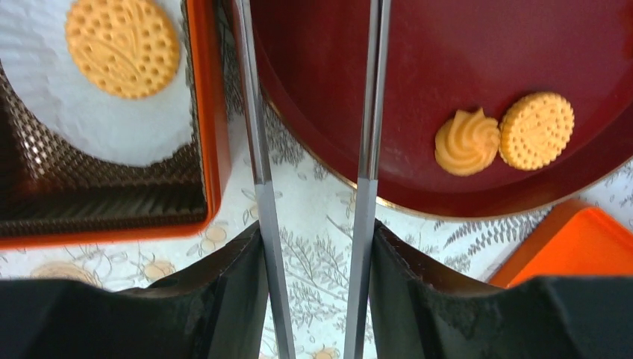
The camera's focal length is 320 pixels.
The answer for where the ridged swirl cookie at [466, 137] is vertically in the image relative to the dark red plate at [484, 51] is down.
For the round cookie at [122, 37] to get to the ridged swirl cookie at [466, 137], it must be dragged across the image to the right.
Which way the dark red plate at [484, 51] moves to reach the round cookie at [122, 37], left or right in the image: left.
Sliding the ridged swirl cookie at [466, 137] over to the round cookie at [122, 37] would move it in the image in this vertical direction: up.
